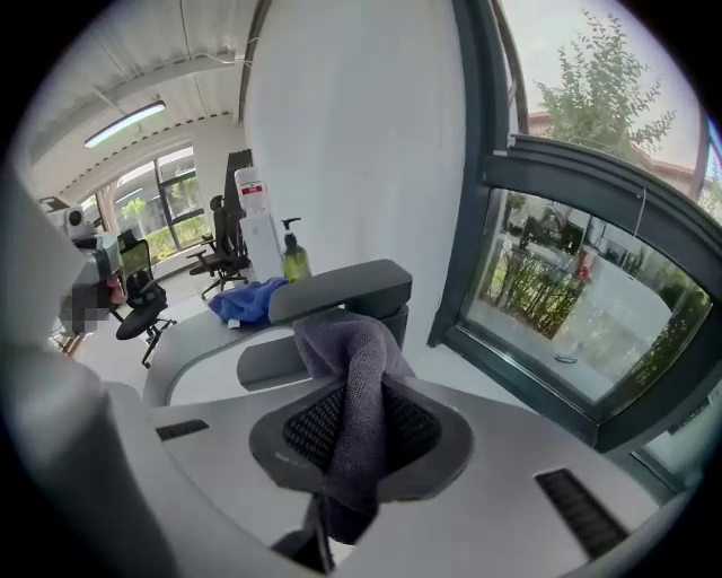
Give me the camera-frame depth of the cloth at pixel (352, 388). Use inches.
Approximately 3.5 inches.
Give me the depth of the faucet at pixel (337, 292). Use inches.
Approximately 4.3 inches.
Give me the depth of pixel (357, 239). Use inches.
Approximately 15.7 inches.
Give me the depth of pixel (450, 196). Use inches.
Approximately 13.0 inches.
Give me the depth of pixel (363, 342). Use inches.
Approximately 4.1 inches.
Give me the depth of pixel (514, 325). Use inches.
Approximately 19.9 inches.
